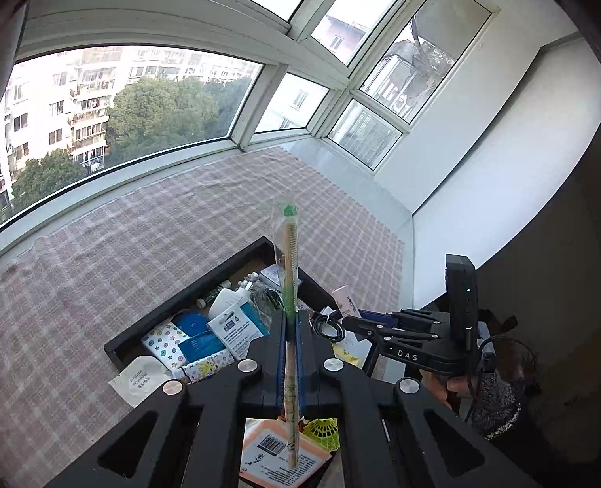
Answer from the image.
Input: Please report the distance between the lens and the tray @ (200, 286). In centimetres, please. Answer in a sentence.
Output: The camera is separated from the tray @ (200, 286) by 32.9 centimetres.
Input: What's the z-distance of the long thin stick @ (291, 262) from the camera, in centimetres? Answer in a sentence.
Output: Seen from the camera, the long thin stick @ (291, 262) lies at a depth of 12.0 centimetres.
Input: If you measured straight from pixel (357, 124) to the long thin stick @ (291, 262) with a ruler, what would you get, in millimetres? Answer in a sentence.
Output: The Euclidean distance from pixel (357, 124) to the long thin stick @ (291, 262) measures 1401 millimetres.
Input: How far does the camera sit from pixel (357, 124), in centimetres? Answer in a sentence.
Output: Pixel (357, 124) sits 127.9 centimetres from the camera.
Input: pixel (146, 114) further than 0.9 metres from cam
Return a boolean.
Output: False
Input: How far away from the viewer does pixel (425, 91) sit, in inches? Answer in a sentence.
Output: Looking through the camera, pixel (425, 91) is about 41.4 inches away.
